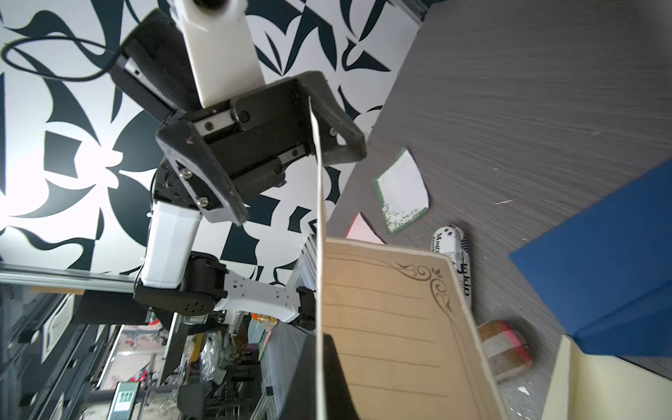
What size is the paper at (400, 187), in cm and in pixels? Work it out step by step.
True span ≈ 15.9 cm
Opposite edges: (393, 162), (410, 223)
Apparent span = √((410 − 393)² + (223 − 162)²) = 63 px
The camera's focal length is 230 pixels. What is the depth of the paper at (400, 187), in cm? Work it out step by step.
Depth = focal length × true span ÷ apparent span = 230 × 15.9 ÷ 63 = 58.0 cm
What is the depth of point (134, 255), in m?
0.705
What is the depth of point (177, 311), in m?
0.406
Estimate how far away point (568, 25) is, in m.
0.352
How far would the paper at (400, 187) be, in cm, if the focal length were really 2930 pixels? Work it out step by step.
Depth = focal length × true span ÷ apparent span = 2930 × 15.9 ÷ 63 = 739.5 cm
